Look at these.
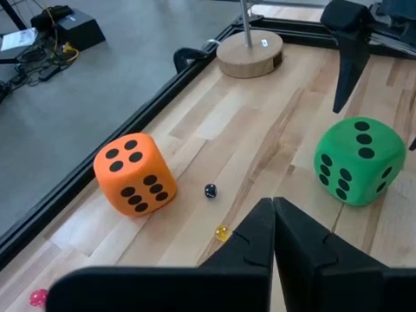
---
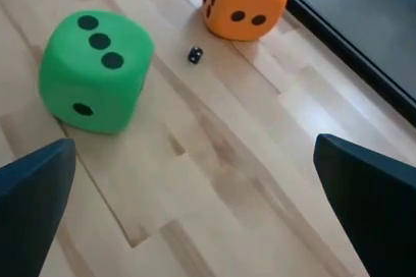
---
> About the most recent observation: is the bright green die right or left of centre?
left
